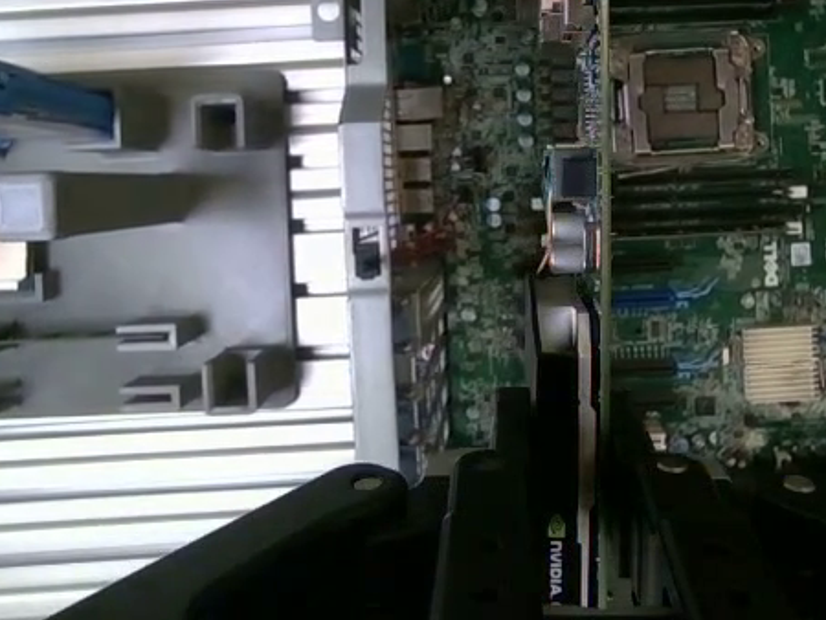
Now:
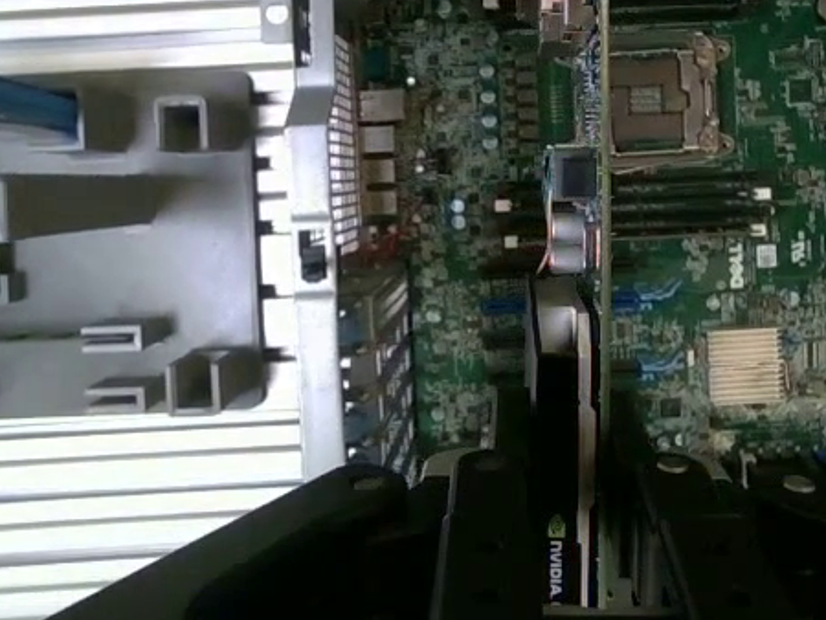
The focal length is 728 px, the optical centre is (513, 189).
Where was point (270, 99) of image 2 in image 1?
[305, 98]
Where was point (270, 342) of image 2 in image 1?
[303, 340]
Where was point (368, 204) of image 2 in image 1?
[404, 202]
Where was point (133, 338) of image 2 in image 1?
[168, 337]
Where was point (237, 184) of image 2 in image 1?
[270, 182]
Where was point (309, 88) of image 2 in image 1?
[361, 86]
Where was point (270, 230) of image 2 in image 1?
[303, 228]
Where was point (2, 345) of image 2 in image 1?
[37, 344]
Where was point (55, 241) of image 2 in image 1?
[90, 239]
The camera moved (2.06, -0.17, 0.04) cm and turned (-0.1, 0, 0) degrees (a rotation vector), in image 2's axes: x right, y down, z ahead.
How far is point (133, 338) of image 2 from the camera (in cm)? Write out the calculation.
In image 1: (168, 337)
Lens distortion: small
Without the rotation = (168, 337) rotated by (0.1, 0, 0) degrees = (168, 336)
Disparity in x = 168 - 133 = 35 px
Pixels from centre = 168 - 513 = -345 px
Depth = (focal length * move right - pixels from centre * move ahead) / disparity = (728 * 2.06 - (-345) * 0.04) / 35 = (1499.68 - (-13.8)) / 35 = 1513.48 / 35 = 43.2 cm
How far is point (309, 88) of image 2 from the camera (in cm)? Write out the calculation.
In image 1: (361, 86)
Lens distortion: small
Without the rotation = (361, 86) rotated by (0.1, 0, 0) degrees = (361, 85)
Disparity in x = 361 - 309 = 52 px
Pixels from centre = 361 - 513 = -152 px
Depth = (focal length * move right - pixels from centre * move ahead) / disparity = (728 * 2.06 - (-152) * 0.04) / 52 = (1499.68 - (-6.08)) / 52 = 1505.76 / 52 = 29.0 cm
